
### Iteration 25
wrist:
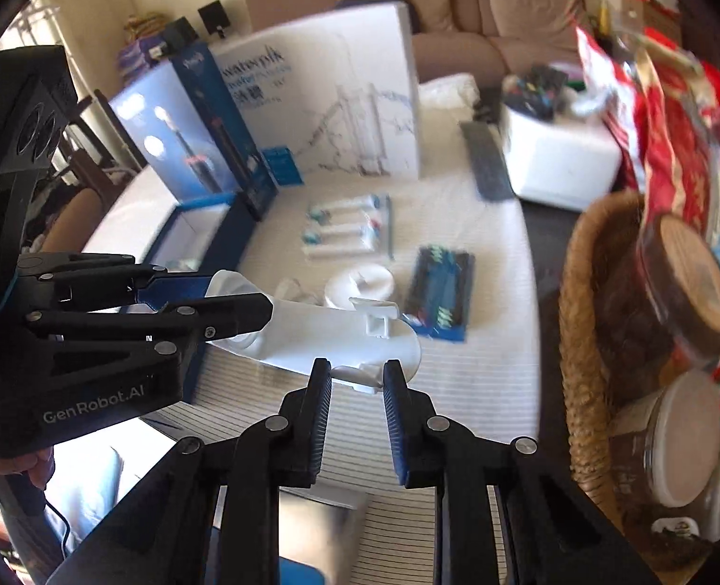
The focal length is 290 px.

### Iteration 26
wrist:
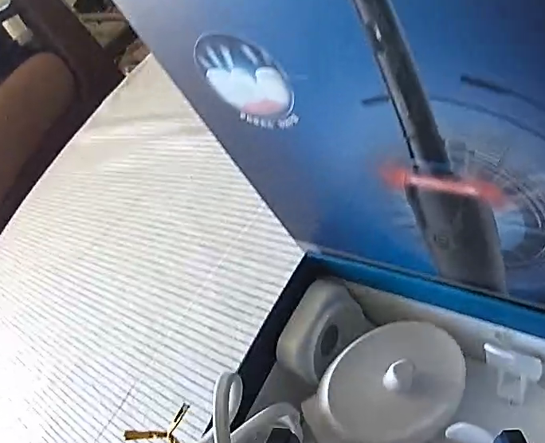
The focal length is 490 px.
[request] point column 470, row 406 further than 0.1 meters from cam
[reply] yep
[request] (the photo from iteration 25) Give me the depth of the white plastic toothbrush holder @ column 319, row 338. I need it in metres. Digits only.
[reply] 0.140
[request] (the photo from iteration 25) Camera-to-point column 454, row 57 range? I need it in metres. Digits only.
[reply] 0.725
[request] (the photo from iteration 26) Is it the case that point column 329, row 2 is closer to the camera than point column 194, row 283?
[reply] yep
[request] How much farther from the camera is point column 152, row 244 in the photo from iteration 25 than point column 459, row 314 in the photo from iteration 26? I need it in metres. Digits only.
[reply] 0.111
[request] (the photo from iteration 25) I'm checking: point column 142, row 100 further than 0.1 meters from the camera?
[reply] yep
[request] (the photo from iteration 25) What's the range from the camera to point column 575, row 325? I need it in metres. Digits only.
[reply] 0.122
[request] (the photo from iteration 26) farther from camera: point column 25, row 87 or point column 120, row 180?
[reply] point column 25, row 87
